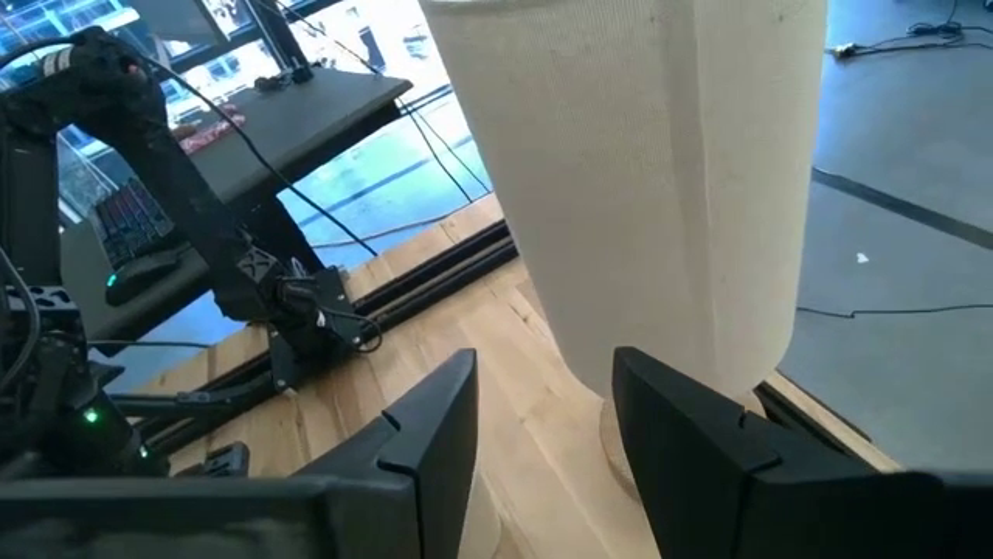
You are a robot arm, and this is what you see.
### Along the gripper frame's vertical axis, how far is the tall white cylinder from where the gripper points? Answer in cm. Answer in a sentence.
The tall white cylinder is 5.3 centimeters up.

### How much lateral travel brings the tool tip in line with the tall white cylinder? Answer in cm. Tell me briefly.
Best guess: 3.3 centimeters right.

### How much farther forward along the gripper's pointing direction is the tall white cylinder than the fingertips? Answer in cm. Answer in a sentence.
The tall white cylinder is 7.6 centimeters ahead.

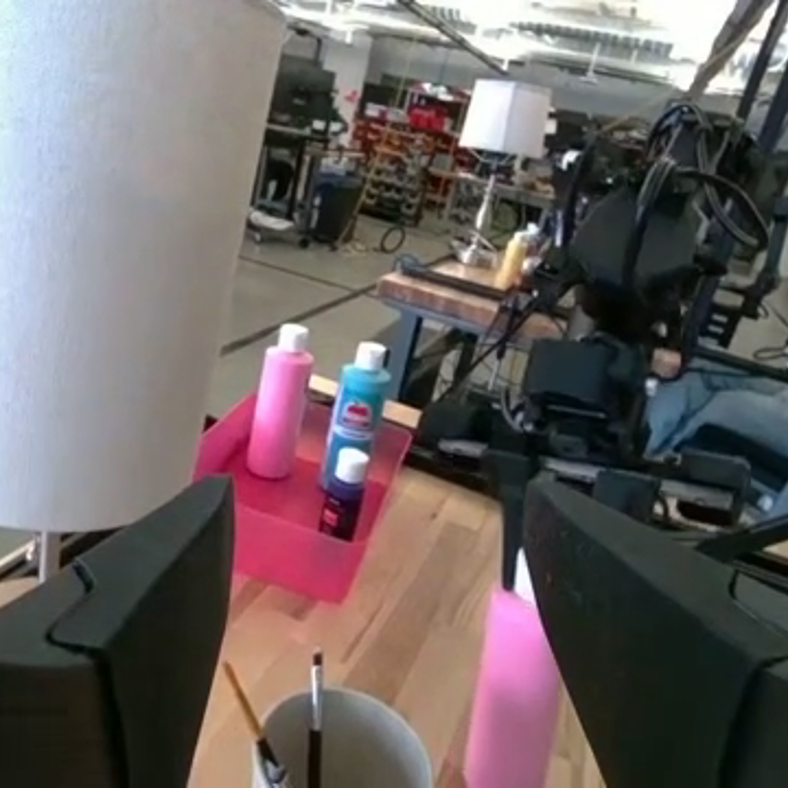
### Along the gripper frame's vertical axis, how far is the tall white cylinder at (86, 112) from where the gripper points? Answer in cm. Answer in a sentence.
The tall white cylinder at (86, 112) is 6.6 centimeters up.

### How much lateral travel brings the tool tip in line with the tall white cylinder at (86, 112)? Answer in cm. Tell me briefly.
Best guess: 9.8 centimeters left.

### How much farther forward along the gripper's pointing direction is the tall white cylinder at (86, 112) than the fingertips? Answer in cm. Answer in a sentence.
The tall white cylinder at (86, 112) is 18.9 centimeters ahead.

